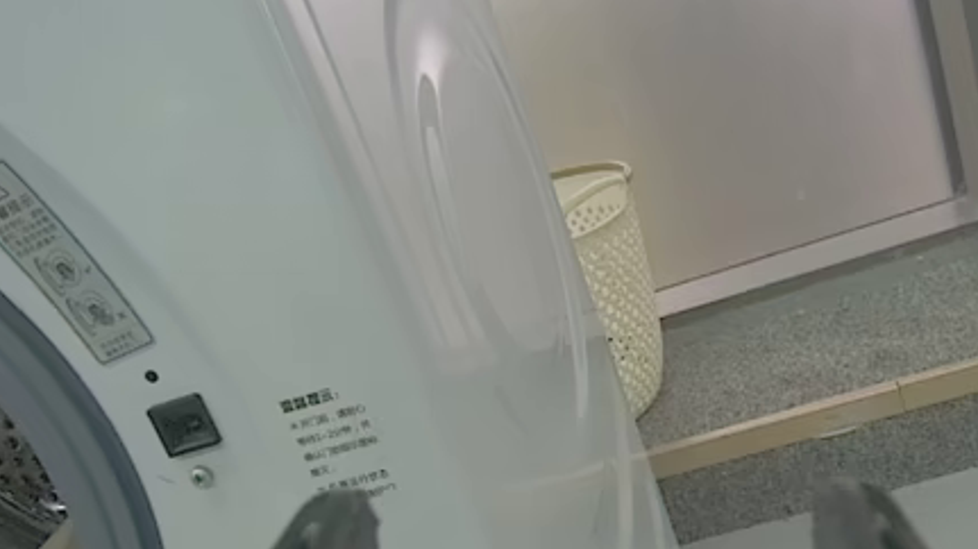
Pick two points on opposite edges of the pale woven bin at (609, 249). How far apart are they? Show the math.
Actual span ≈ 26.2 cm
Opposite edges: (588, 165), (648, 405)
Span in pixels = sqrt((648 - 588)^2 + (405 - 165)^2) = 247 px
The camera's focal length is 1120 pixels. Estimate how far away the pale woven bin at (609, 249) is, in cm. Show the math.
Distance = focal length * actual span / span in pixels = 1120 * 26.2 / 247 = 118.8 cm
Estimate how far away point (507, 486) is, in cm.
48.2
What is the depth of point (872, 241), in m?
1.416
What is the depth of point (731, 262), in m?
1.473
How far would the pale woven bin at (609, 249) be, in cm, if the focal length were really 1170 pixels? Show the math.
Distance = focal length * actual span / span in pixels = 1170 * 26.2 / 247 = 124.1 cm
